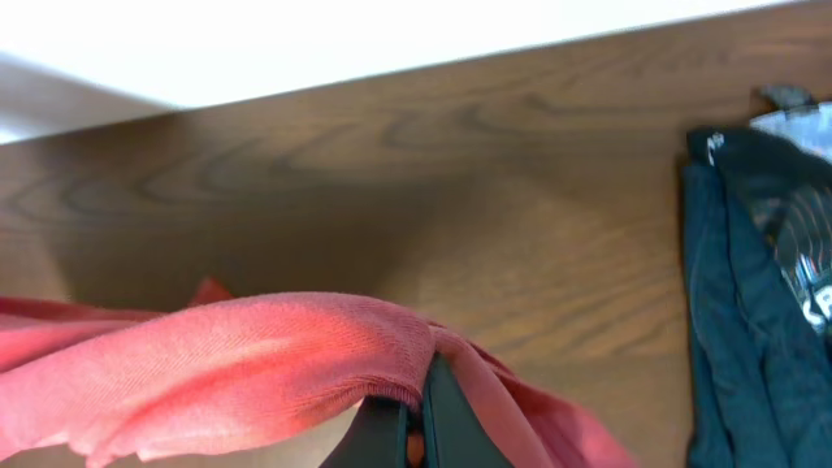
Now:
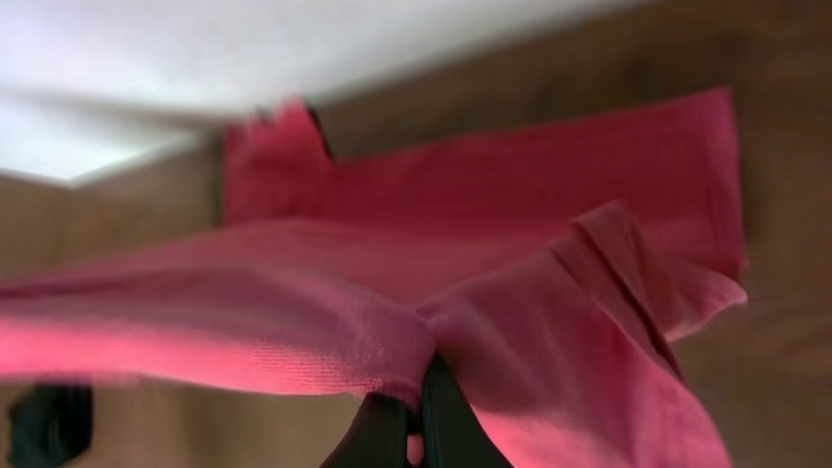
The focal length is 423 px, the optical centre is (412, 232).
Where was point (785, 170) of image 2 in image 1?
[575, 197]
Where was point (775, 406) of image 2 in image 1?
[572, 389]
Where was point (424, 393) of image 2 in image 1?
on the gripper
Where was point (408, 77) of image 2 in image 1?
[270, 95]
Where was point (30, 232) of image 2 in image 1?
out of view
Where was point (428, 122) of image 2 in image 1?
[286, 139]
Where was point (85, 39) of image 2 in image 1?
out of view
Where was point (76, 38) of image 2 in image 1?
out of view
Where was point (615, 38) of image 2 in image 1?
[455, 85]
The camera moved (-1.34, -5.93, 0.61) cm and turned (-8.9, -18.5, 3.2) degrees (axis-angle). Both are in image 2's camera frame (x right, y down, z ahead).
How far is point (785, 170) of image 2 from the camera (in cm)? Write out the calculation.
Match in image 1: (575, 197)
Lens distortion: small
Corrected for the turn = (575, 197) rotated by (8.9, 18.5, -3.2) degrees = (766, 98)
Shift in y = 98 - 170 = -72 px
Pixels from centre = 98 - 232 = -134 px
Depth = (focal length * move down - pixels from centre * move ahead) / shift = (423 * (-5.93) - (-134) * 0.61) / (-72) = (-2508.39 - (-81.74)) / (-72) = -2426.65 / (-72) = 33.7 cm
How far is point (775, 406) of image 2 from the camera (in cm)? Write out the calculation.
Match in image 1: (572, 389)
Lens distortion: small
Corrected for the turn = (572, 389) rotated by (8.9, 18.5, -3.2) degrees = (753, 326)
Shift in y = 326 - 406 = -80 px
Pixels from centre = 326 - 232 = 94 px
Depth = (focal length * move down - pixels from centre * move ahead) / shift = (423 * (-5.93) - 94 * 0.61) / (-80) = (-2508.39 - 57.34) / (-80) = -2565.73 / (-80) = 32.1 cm
